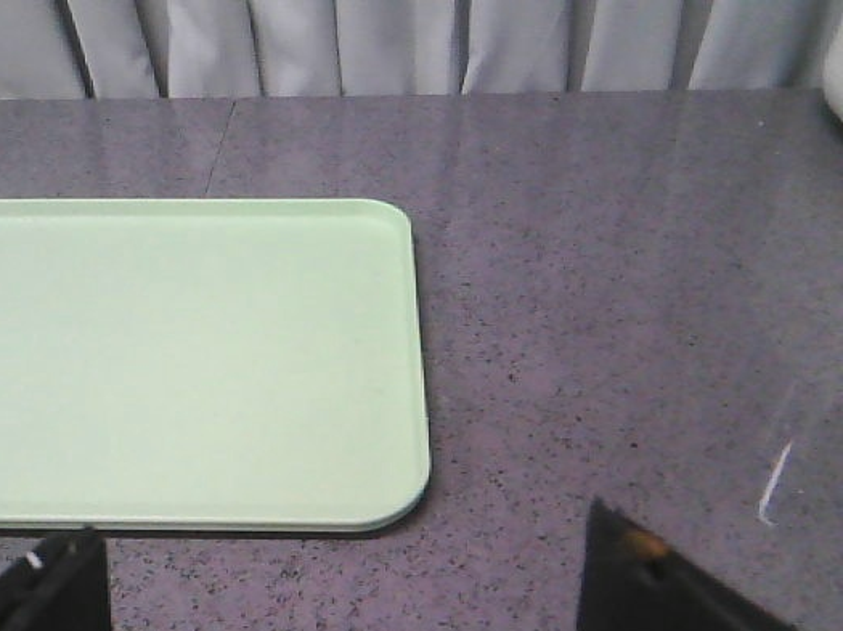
hmm, the green tray seen at (138, 365)... left of my hand or right? left
gripper pushed 0.36 m where it points... still short of the green tray seen at (138, 365)? (yes/no) no
